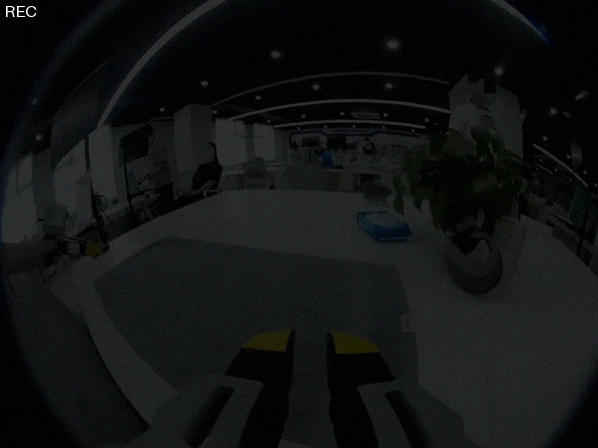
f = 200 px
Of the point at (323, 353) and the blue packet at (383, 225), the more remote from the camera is the blue packet at (383, 225).
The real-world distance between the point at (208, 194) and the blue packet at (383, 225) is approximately 2.250 m.
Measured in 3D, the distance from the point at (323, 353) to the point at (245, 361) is 0.161 m.
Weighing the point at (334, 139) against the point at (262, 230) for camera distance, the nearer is the point at (262, 230).
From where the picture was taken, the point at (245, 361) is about 0.070 m away.
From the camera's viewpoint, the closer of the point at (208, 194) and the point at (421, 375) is the point at (421, 375).
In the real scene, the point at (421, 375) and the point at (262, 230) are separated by 0.531 m, point to point.
